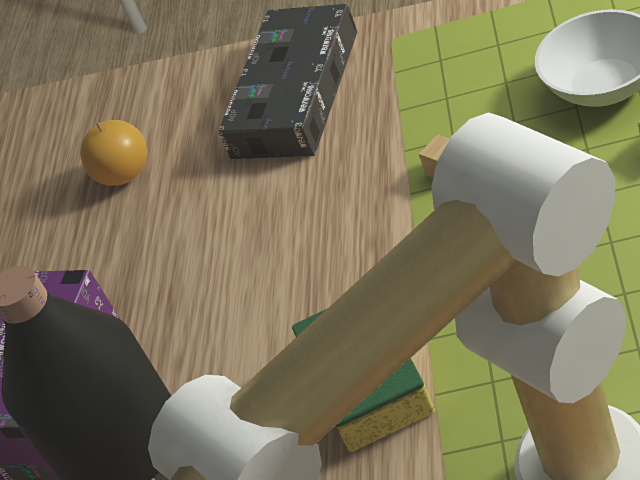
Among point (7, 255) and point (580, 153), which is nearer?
point (580, 153)

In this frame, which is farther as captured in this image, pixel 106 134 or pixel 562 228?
pixel 106 134

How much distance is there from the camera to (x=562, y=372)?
841 mm

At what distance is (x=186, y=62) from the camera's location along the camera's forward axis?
146.2cm

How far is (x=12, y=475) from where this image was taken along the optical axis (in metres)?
1.15

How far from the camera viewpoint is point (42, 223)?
1360mm

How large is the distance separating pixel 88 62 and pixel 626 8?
78.82 inches

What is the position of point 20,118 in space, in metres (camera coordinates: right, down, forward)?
(-0.303, -0.123, 1.483)

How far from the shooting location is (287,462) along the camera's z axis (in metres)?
0.82

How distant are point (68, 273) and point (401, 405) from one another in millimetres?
307

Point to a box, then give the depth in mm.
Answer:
(289, 83), 1330 mm

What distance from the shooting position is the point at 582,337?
2.761ft

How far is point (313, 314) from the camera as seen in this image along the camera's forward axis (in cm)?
118.0

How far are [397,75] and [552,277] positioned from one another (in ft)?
1.83

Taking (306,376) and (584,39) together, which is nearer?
(306,376)

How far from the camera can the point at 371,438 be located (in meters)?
1.07

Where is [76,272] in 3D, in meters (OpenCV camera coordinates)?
(-0.197, 0.026, 1.184)

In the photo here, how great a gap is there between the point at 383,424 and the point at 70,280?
0.29 meters
